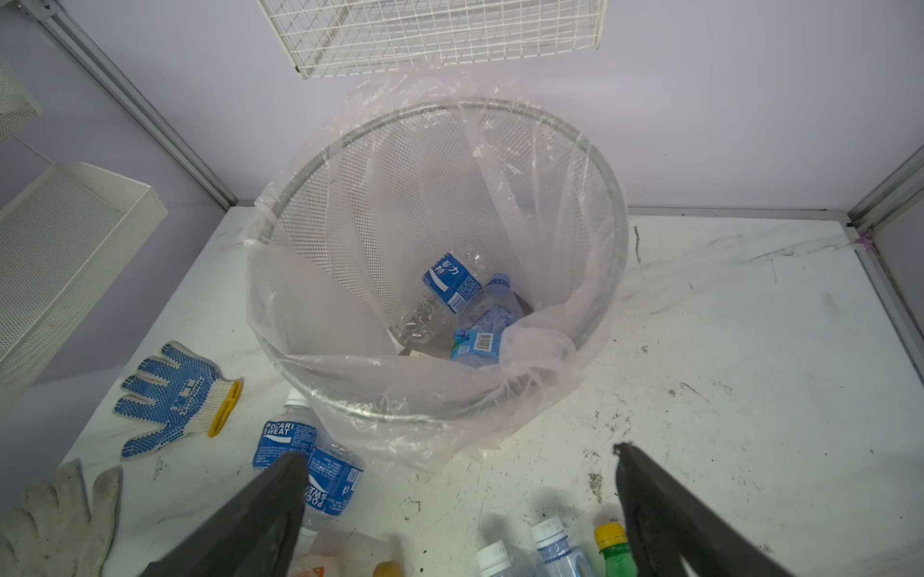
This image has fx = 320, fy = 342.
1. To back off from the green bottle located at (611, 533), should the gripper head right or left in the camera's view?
left
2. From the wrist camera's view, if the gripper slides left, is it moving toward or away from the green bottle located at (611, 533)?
away from
